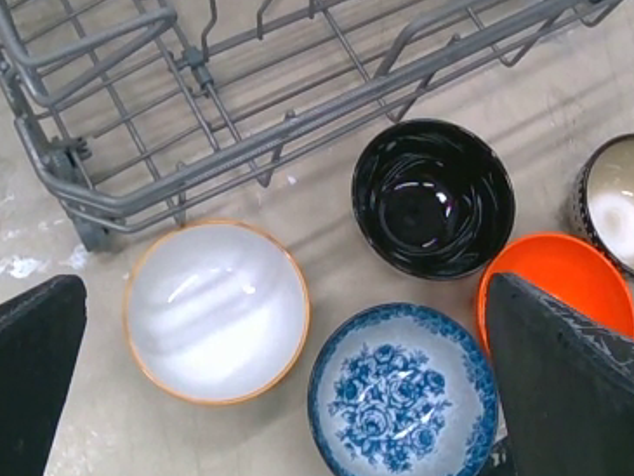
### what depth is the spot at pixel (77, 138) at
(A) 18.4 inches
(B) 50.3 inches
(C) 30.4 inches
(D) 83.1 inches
A

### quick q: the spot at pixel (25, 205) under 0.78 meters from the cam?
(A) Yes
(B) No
A

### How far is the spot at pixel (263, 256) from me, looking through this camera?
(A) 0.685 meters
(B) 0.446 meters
B

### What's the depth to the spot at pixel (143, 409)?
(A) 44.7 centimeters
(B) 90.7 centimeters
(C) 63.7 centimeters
A

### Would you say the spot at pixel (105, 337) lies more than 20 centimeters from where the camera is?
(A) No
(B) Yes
B

